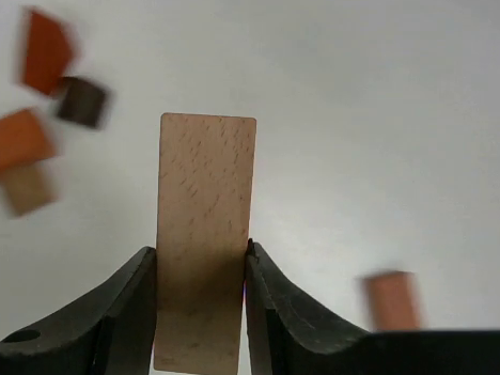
With the origin at the grainy tan block located at (206, 151) and x increasing to the right in the image, is the orange block located at (14, 140)'s x coordinate negative or positive?
negative
Which direction should the grainy tan block located at (206, 151) be nudged, right or left, to bring it sideways toward the orange block located at (14, 140) in the picture?
left
